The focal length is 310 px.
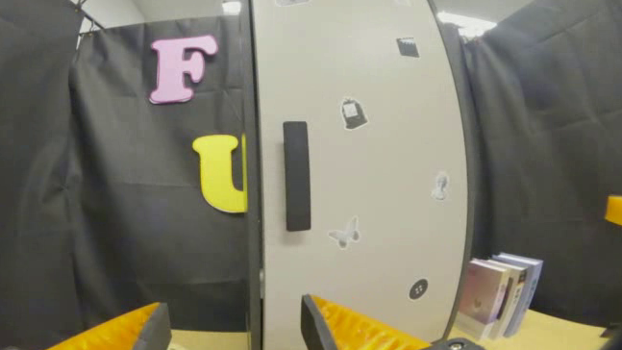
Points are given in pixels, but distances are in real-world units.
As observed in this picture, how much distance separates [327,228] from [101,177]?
0.875 m

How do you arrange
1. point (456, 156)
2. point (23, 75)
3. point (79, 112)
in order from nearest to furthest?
point (456, 156) → point (23, 75) → point (79, 112)

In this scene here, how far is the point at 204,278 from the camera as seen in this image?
939 millimetres

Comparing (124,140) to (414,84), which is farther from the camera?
(124,140)

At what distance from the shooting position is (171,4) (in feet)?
7.782

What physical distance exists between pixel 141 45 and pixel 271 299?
4.084 feet

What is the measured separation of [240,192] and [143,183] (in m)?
0.343

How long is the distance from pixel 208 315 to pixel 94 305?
1.385ft

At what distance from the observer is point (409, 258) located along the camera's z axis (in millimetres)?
475

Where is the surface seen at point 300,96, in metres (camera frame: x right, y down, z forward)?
(-0.013, -0.131, 0.444)

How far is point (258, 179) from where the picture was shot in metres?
0.429

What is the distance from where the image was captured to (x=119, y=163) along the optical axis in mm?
921

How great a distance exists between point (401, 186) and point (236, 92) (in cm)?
86.4

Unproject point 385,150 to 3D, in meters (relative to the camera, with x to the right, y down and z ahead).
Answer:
(0.119, -0.040, 0.471)

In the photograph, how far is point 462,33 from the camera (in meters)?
1.243

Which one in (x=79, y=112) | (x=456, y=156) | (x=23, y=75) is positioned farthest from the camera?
(x=79, y=112)

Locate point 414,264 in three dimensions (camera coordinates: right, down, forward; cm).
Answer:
(18.1, 17.0, 47.8)

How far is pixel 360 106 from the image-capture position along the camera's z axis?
465 mm

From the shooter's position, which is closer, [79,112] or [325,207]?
[325,207]

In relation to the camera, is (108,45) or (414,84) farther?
(108,45)

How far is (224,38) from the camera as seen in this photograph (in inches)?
45.28

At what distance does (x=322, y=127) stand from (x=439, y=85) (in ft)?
0.831

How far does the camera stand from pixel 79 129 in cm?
88.2
